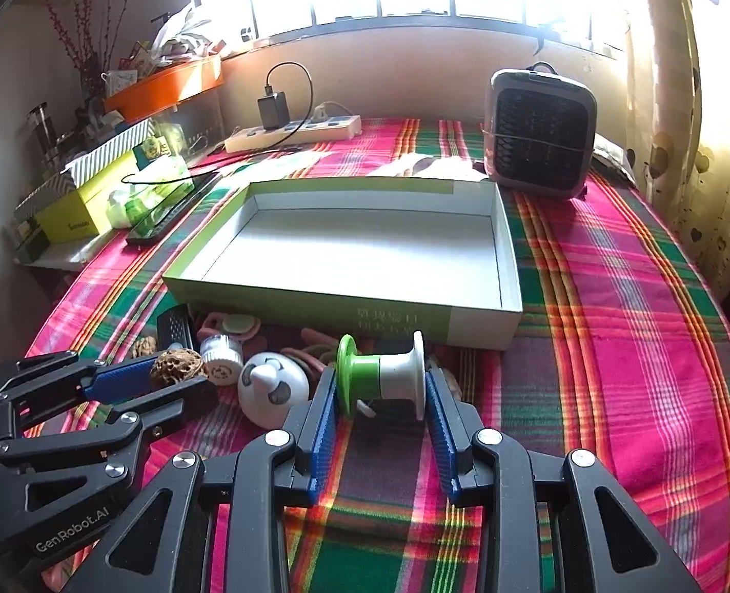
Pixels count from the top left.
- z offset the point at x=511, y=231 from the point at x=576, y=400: 11.0 centimeters
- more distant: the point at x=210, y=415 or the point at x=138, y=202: The point at x=138, y=202
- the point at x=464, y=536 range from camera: 10.5 centimeters
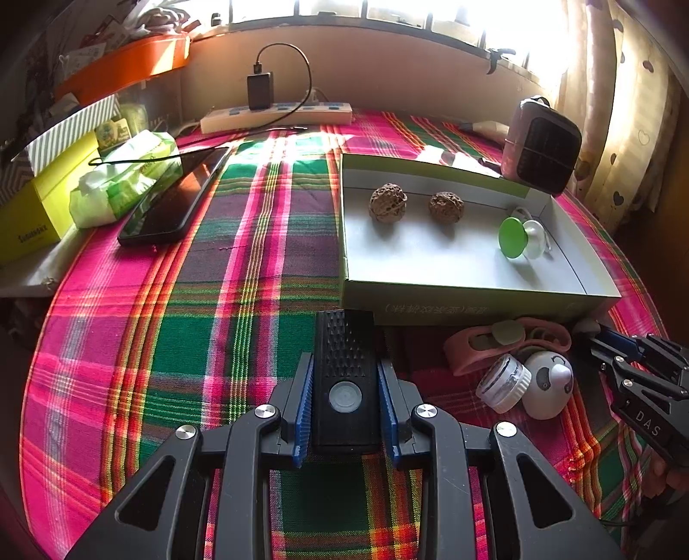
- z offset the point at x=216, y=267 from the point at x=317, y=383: 6.0 centimeters
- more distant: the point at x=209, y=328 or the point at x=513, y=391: The point at x=209, y=328
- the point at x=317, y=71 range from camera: 40.4 centimeters
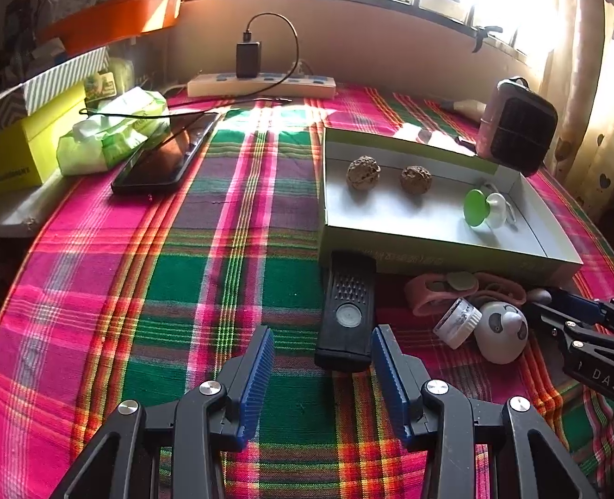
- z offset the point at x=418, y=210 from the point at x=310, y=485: 13.8 centimeters
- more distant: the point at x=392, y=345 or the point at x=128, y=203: The point at x=128, y=203
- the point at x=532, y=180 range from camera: 34.9 centimeters
